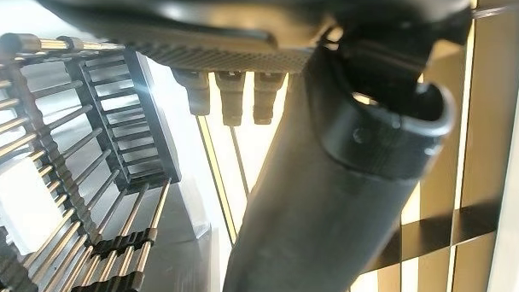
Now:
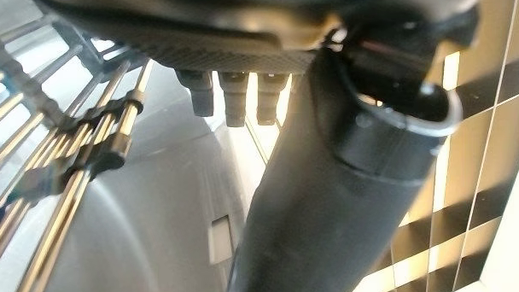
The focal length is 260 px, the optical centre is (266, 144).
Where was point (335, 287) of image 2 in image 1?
on the gripper
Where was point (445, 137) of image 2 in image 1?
on the gripper
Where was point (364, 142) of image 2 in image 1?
on the gripper
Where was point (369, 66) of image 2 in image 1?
on the gripper
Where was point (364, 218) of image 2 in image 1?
on the gripper
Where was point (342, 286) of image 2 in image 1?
on the gripper
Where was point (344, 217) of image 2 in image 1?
on the gripper
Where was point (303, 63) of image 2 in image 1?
on the gripper
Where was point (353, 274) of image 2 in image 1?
on the gripper
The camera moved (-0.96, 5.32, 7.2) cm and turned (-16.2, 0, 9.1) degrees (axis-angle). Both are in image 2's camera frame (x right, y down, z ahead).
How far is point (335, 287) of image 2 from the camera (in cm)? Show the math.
Match in image 1: it moves with the camera, so can't triangulate
Estimated depth ≈ 6.8 cm
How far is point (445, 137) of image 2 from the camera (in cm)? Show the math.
Match in image 1: it moves with the camera, so can't triangulate
Estimated depth ≈ 4.7 cm
